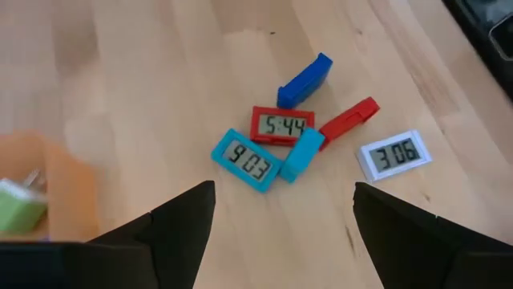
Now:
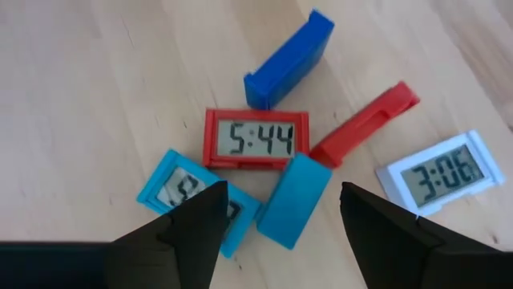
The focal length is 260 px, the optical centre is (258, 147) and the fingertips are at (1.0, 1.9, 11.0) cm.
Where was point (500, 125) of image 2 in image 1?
[435, 128]
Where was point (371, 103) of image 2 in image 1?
[351, 108]
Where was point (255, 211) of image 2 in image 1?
[279, 166]
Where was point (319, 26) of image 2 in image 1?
[324, 62]
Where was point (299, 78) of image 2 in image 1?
[311, 91]
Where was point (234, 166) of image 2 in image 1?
[268, 140]
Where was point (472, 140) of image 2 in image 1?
[414, 136]
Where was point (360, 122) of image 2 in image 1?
[344, 118]
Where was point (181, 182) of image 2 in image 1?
[236, 148]
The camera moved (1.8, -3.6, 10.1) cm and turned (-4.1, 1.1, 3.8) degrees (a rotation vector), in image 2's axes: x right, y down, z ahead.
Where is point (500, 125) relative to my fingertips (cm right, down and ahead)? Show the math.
In image 1: (435, 128)
Lens distortion: small
Without the rotation = (435, 128) rotated by (4.1, -1.1, -3.8) degrees = (427, 98)
Disparity in x = 427 − 500 = -73 px
Pixels from centre = 427 − 258 = 169 px
Depth = (focal length × move right − pixels from centre × move ahead) ÷ disparity = (260 × 1.8 − 169 × 10.1) ÷ (-73) = (468 − 1706.9) ÷ (-73) = -1238.9 ÷ (-73) = 17.0 cm
Right of the camera ≈ 16.0 cm
Down from the camera ≈ -1.4 cm
Offset = (right, down, depth) − fingertips = (16.0, -1.4, 17.0) − (1.0, 1.9, 11.0) = (15.0, -3.3, 6.0) cm
Between the fingers? no
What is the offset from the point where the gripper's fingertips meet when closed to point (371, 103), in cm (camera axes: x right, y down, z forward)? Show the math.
In image 1: (351, 108)
Lens distortion: small
Without the rotation = (351, 108) rotated by (4.1, -1.1, -3.8) degrees = (343, 83)
Disparity in x = 343 − 371 = -28 px
Pixels from centre = 343 − 258 = 85 px
Depth = (focal length × move right − pixels from centre × move ahead) ÷ disparity = (260 × 1.8 − 85 × 10.1) ÷ (-28) = (468 − 858.5) ÷ (-28) = -390.5 ÷ (-28) = 13.9 cm
Right of the camera = (x − centre x) × depth ÷ focal length = (371 − 258) × 13.9 ÷ 260 = 6.0 cm
Down from the camera = (y − centre y) × depth ÷ focal length = (103 − 147) × 13.9 ÷ 260 = -2.4 cm
Offset = (right, down, depth) − fingertips = (6.0, -2.4, 13.9) − (1.0, 1.9, 11.0) = (5.0, -4.3, 2.9) cm
Between the fingers? no
